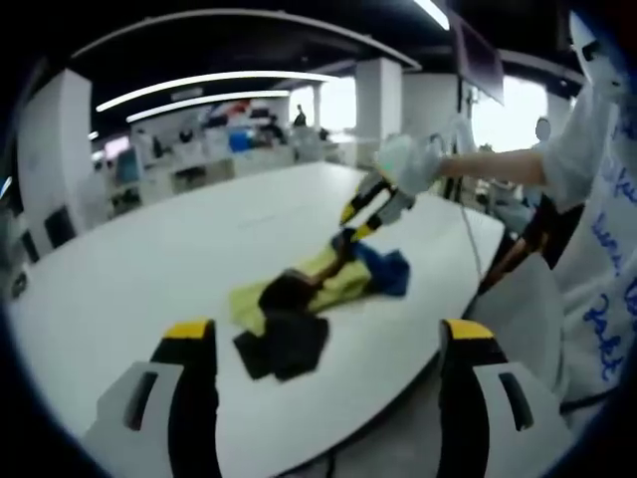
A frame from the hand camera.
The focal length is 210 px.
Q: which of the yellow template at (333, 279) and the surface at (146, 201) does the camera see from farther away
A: the surface at (146, 201)
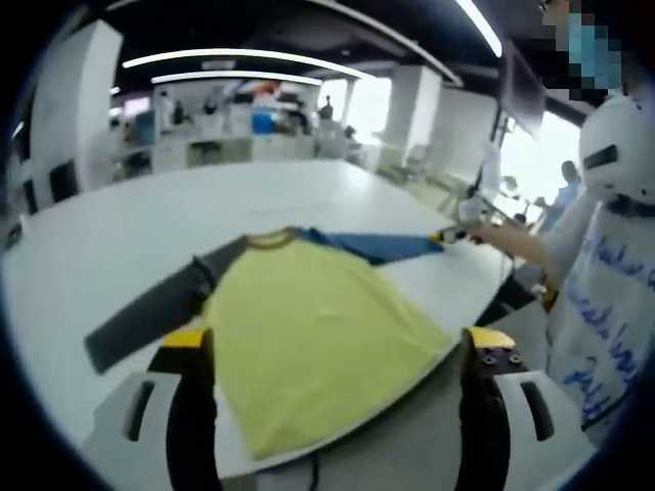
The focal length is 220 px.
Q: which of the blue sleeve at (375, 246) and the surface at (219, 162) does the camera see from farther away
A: the surface at (219, 162)
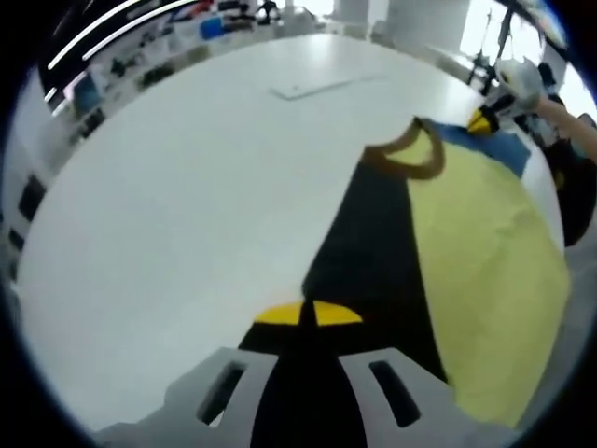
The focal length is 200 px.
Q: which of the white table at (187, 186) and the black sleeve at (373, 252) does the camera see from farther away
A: the white table
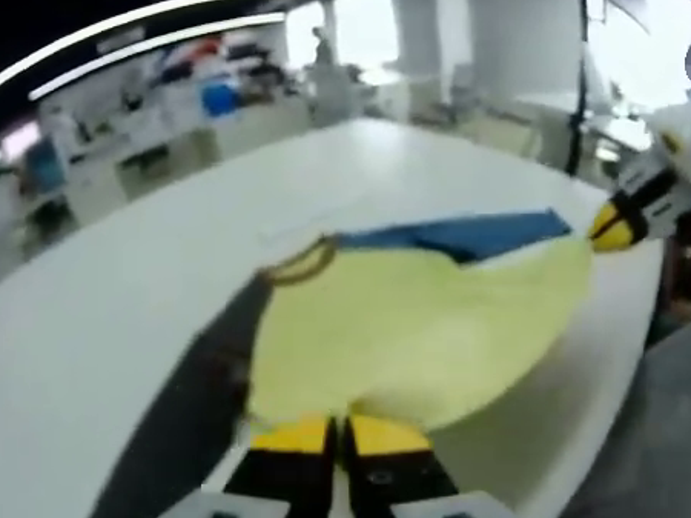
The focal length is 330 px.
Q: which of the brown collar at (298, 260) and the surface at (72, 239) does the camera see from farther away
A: the surface at (72, 239)
